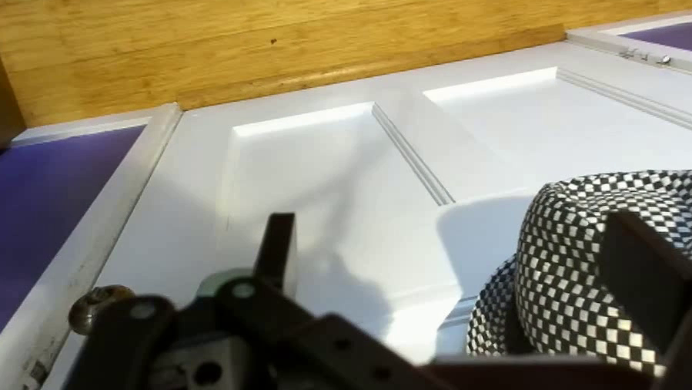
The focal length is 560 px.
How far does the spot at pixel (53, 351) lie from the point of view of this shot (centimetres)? 49.9cm.
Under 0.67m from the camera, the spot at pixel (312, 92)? No.
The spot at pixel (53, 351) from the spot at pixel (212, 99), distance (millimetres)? 911mm.
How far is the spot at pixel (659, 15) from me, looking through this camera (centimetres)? 143.0cm.
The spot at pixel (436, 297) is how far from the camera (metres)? 0.502m.
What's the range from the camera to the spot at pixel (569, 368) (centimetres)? 9.6cm.
